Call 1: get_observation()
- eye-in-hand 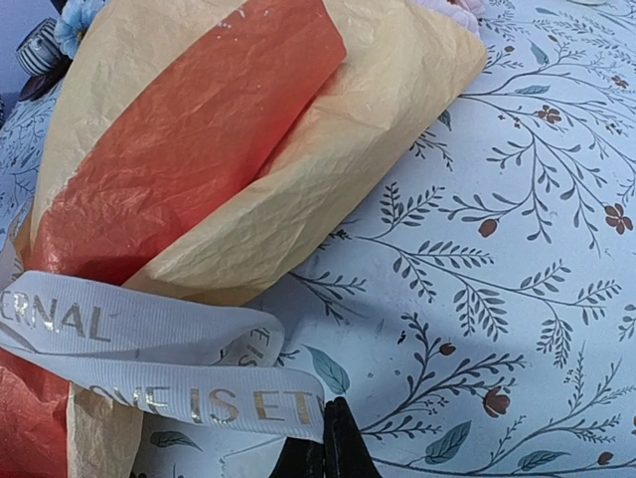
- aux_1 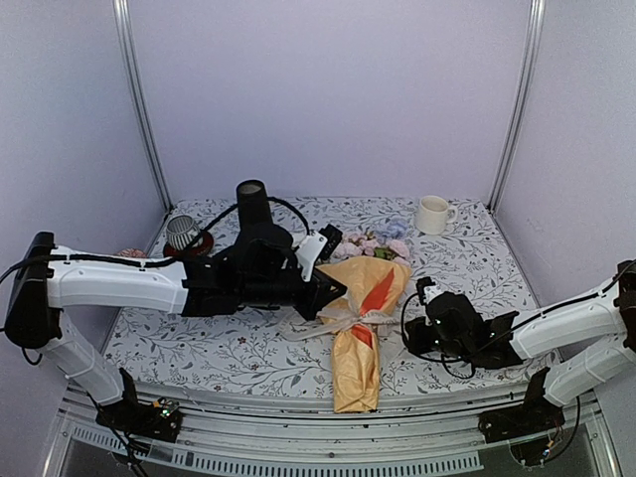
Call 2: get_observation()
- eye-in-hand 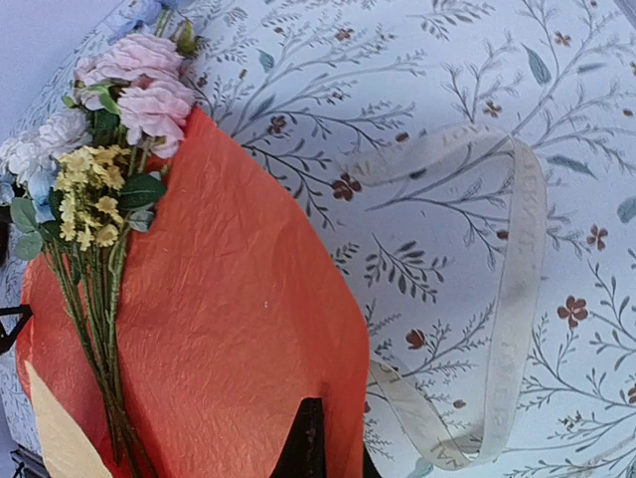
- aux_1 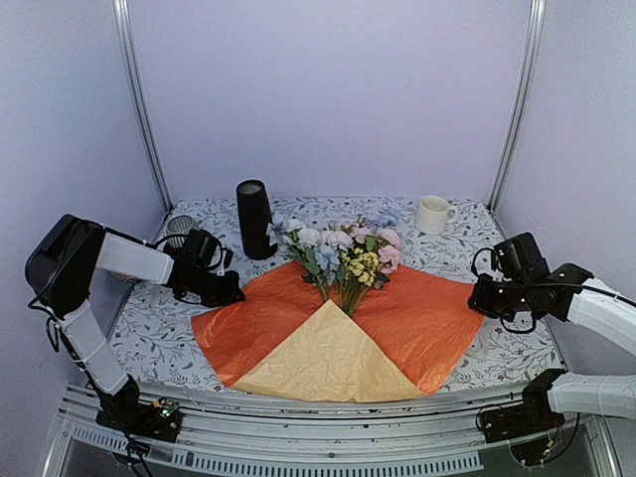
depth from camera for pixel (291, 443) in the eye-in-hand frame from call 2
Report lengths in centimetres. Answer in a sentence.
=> The z-distance from the camera to pixel (291, 443) in the eye-in-hand frame from call 2 is 6.7 cm.
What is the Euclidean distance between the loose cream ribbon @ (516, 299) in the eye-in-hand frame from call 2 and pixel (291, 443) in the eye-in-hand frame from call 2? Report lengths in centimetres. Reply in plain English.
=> Straight-line distance, the loose cream ribbon @ (516, 299) in the eye-in-hand frame from call 2 to pixel (291, 443) in the eye-in-hand frame from call 2: 15.8 cm.
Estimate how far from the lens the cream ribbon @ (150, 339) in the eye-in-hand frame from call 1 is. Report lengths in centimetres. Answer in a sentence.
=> The distance from the camera to the cream ribbon @ (150, 339) in the eye-in-hand frame from call 1 comes out to 7.7 cm.
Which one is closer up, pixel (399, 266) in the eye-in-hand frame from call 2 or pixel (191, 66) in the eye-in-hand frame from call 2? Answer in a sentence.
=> Between pixel (399, 266) in the eye-in-hand frame from call 2 and pixel (191, 66) in the eye-in-hand frame from call 2, the one more in the foreground is pixel (399, 266) in the eye-in-hand frame from call 2.
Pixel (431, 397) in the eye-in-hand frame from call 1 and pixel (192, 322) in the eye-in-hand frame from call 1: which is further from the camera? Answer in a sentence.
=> Out of pixel (431, 397) in the eye-in-hand frame from call 1 and pixel (192, 322) in the eye-in-hand frame from call 1, the one further from the camera is pixel (431, 397) in the eye-in-hand frame from call 1.
